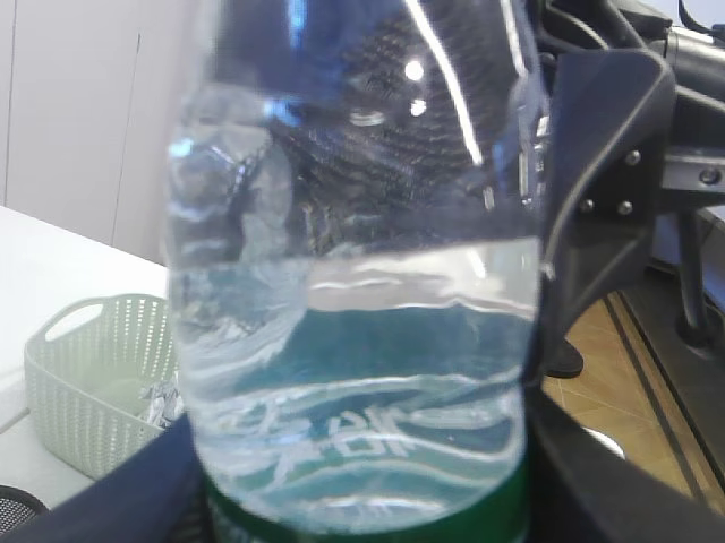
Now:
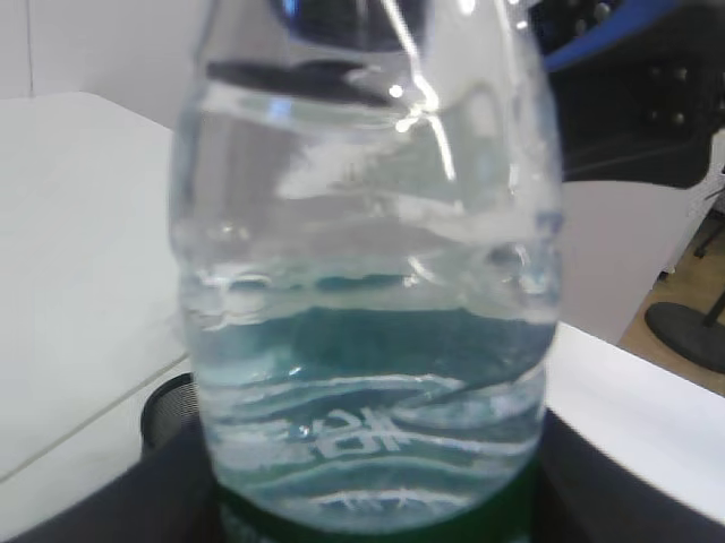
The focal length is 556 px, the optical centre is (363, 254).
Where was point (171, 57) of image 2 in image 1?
out of view
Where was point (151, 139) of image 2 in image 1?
out of view
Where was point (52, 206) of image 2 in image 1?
out of view
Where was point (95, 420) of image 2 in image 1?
out of view
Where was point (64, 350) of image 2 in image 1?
out of view
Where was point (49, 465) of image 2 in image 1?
out of view
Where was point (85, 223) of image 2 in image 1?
out of view
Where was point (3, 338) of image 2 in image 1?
out of view
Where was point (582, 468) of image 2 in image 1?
on the gripper
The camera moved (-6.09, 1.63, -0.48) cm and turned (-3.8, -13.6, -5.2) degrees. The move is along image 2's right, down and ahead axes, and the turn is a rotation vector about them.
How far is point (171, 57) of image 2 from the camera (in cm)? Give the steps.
Same point in image 1: out of view, so can't triangulate
Estimated depth ≈ 120.0 cm
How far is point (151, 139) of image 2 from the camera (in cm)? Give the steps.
Same point in image 1: out of view, so can't triangulate
Estimated depth ≈ 97.6 cm
